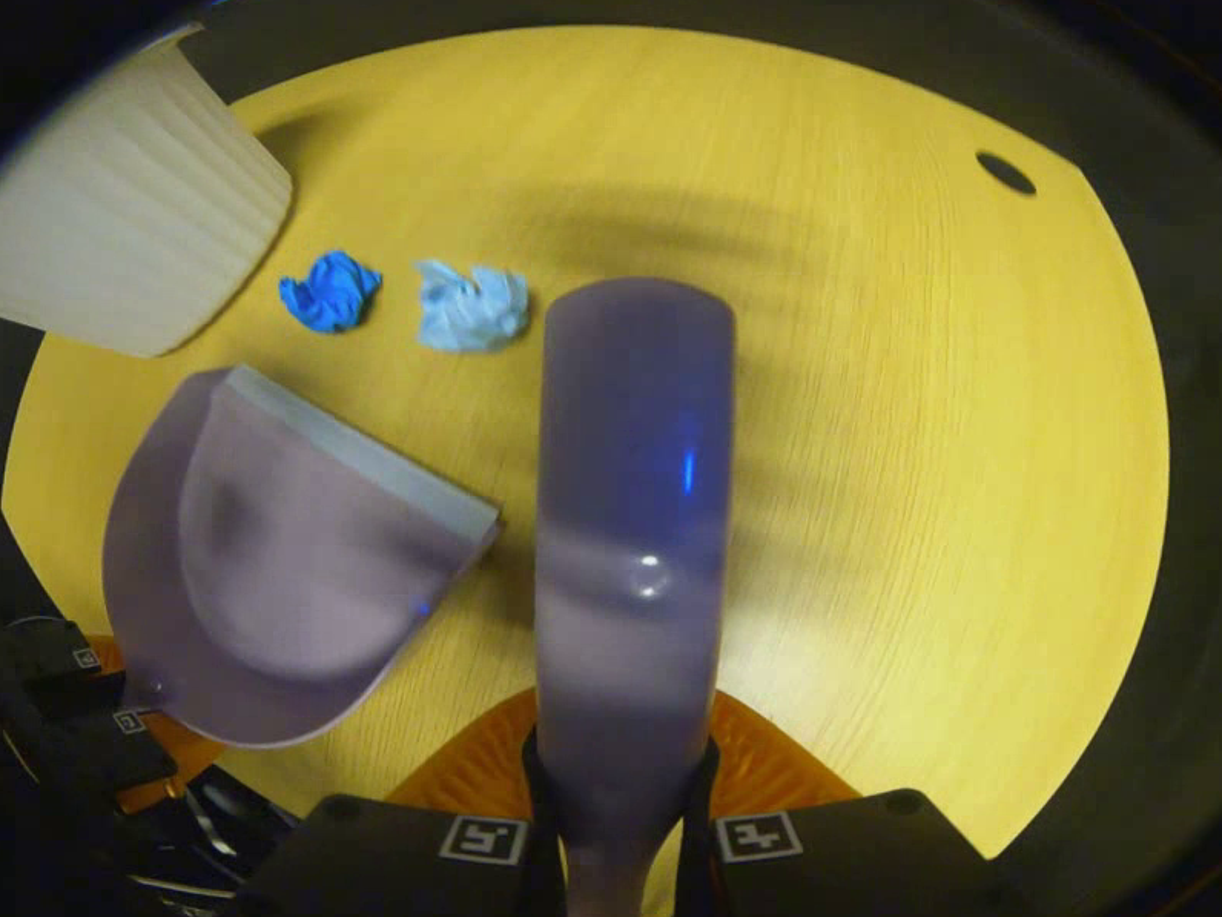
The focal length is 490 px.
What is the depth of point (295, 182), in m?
0.206
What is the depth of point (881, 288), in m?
0.186
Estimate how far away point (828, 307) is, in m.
0.188
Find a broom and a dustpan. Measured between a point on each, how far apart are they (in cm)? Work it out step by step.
Broom: pixel (633, 515), depth: about 8.2 cm
Dustpan: pixel (283, 592), depth: about 19.4 cm
Gap across the image: about 16.7 cm
Depth gap = 19.4 - 8.2 = 11.2 cm
Total distance = sqrt(gap across the image^2 + depth gap^2) = sqrt(16.7^2 + 11.2^2) = 20.1 cm
